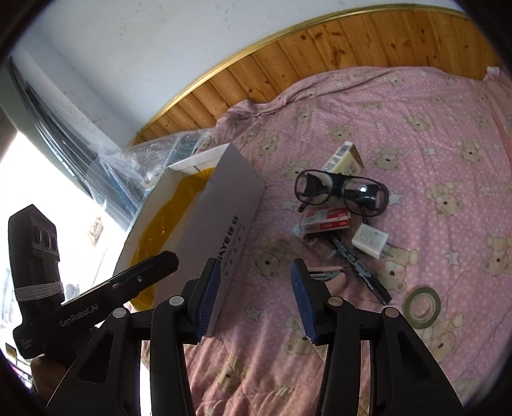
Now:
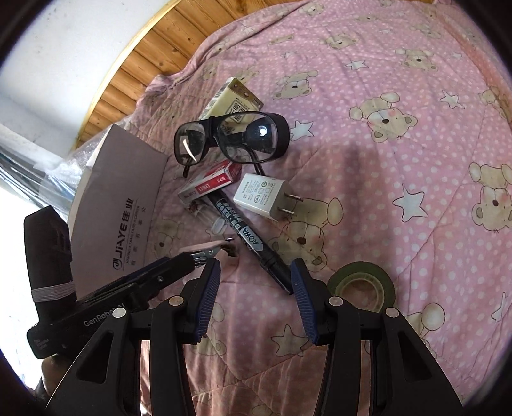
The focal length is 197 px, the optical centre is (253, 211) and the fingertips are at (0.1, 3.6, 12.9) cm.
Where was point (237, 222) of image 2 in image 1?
[352, 256]
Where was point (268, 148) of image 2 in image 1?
[374, 207]
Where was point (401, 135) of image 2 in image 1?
[452, 214]
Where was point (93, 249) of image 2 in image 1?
[198, 254]
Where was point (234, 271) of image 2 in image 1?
[343, 289]
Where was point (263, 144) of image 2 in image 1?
[372, 204]
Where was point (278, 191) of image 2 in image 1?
[385, 240]
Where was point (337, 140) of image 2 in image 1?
[416, 212]
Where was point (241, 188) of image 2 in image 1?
[358, 233]
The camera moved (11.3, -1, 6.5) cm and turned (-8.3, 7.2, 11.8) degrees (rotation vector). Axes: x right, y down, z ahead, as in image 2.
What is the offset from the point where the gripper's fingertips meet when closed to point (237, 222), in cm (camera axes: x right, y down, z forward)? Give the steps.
Same point in image 1: (352, 256)
Lens distortion: too large to triangulate
Depth by eye ≈ 17.1 cm
Right of the camera = (x − centre x) × depth / focal length = (237 − 253) × 17.1 / 197 = -1.4 cm
Down from the camera = (y − centre y) × depth / focal length = (222 − 211) × 17.1 / 197 = 1.0 cm
Offset = (right, down, depth) − fingertips = (-1.4, 1.0, 17.1) − (0.1, 3.6, 12.9) = (-1.5, -2.6, 4.2) cm
If I closed now, would that point be between the fingertips? no
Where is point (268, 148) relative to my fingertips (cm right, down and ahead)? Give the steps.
Same point in image 1: (374, 207)
Lens distortion: too large to triangulate
Depth by eye ≈ 18.2 cm
Right of the camera ≈ 1.4 cm
Down from the camera ≈ -6.1 cm
Offset = (right, down, depth) − fingertips = (1.4, -6.1, 18.2) − (0.1, 3.6, 12.9) = (1.3, -9.7, 5.3) cm
If I closed now, would that point be between the fingertips? no
